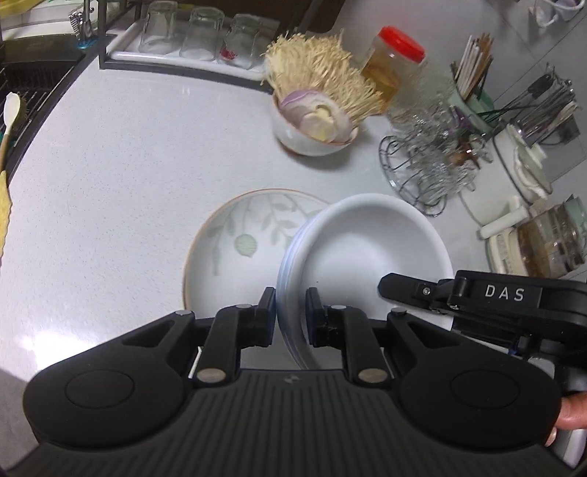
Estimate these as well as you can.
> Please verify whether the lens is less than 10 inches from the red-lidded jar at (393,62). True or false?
False
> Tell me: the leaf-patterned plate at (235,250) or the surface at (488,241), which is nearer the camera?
The leaf-patterned plate at (235,250).
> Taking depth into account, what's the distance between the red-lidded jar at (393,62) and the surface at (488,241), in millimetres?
I'd say 401 millimetres.
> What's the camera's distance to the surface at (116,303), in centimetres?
About 20.3 centimetres from the camera.
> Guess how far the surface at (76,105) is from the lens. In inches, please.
It's roughly 9.9 inches from the lens.
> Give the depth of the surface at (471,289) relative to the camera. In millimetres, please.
Roughly 115 millimetres from the viewpoint.
